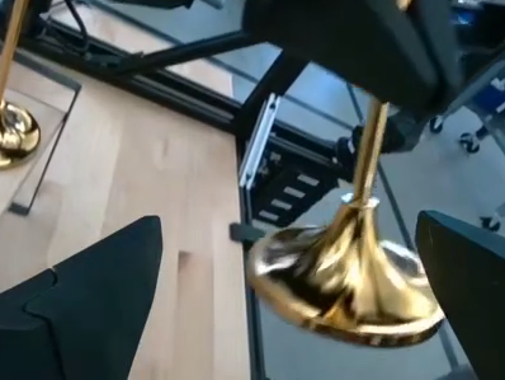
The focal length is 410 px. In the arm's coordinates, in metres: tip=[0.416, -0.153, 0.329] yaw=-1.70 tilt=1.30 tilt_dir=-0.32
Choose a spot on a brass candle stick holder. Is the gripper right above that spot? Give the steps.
Brass candle stick holder: at (353, 272)
Where the gripper would land: below the picture
Error right in the picture ≈ 0.027 m
Error up in the picture ≈ -0.001 m
Picture right, in the arm's axes = (cos(yaw), sin(yaw)) = (cos(-1.70), sin(-1.70)) = (-0.129, -0.992)
Picture up, in the arm's axes = (-sin(yaw), cos(yaw)) = (0.992, -0.129)
Move = error right × picture right + error up × picture up = 0.027 × (-0.129, -0.992) + (-0.001) × (0.992, -0.129) = (-0.004, -0.027) m
New position = tip + move = (0.416, -0.153) + (-0.004, -0.027) = (0.412, -0.180) m
Length of the move = √((-0.004)² + (-0.027)²) = 0.027 m
Lined up (within 0.02 m)? 0.027 ≥ 0.02, so no
